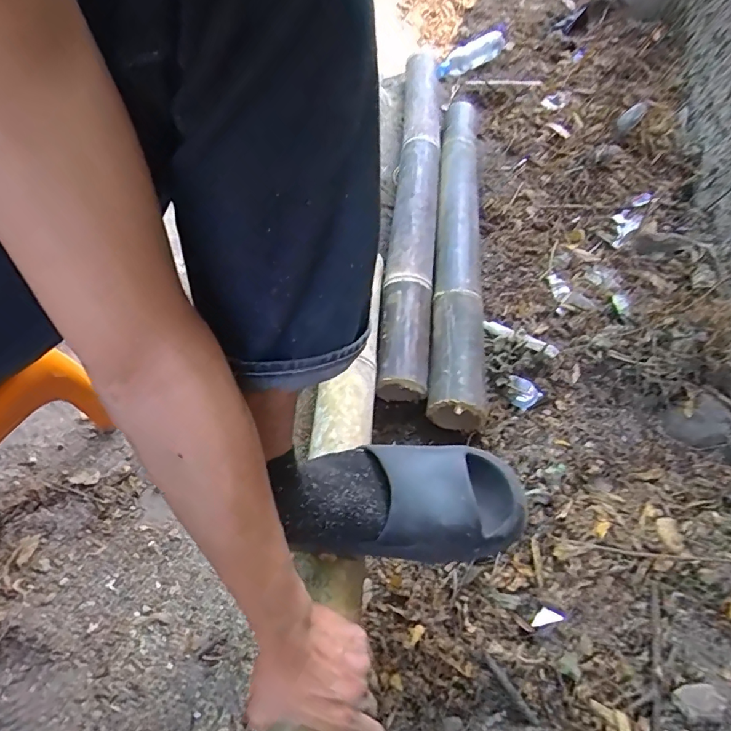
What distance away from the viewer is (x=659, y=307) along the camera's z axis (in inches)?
31.30

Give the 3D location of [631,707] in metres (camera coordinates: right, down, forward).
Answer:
(0.284, 0.367, 0.512)

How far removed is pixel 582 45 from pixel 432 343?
4.340 ft

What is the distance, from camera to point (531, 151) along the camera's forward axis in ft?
3.91

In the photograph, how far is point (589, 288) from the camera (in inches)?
34.18

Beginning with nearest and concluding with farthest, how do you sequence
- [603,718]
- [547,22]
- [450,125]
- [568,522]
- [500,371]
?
[603,718], [568,522], [500,371], [450,125], [547,22]

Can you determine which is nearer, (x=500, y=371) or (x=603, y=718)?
(x=603, y=718)

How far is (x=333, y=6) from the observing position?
0.23m

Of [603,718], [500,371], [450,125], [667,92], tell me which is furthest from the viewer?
[667,92]

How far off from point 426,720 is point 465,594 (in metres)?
0.14

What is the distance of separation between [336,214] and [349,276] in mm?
47

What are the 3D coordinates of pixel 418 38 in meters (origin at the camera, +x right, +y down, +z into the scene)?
(0.184, -1.146, 1.674)

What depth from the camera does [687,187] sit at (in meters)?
1.10

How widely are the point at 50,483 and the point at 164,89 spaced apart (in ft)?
1.82

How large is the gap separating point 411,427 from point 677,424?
1.258ft

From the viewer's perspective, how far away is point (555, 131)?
1.21m

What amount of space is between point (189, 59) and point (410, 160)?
33.16 inches

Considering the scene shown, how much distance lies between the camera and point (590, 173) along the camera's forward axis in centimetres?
108.3

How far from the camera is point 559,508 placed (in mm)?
632

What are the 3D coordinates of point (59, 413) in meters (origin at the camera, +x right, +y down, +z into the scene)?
(-0.424, 0.066, 0.662)

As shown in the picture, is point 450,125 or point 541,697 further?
point 450,125

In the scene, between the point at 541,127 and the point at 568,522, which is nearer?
the point at 568,522

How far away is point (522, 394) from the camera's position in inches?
29.21
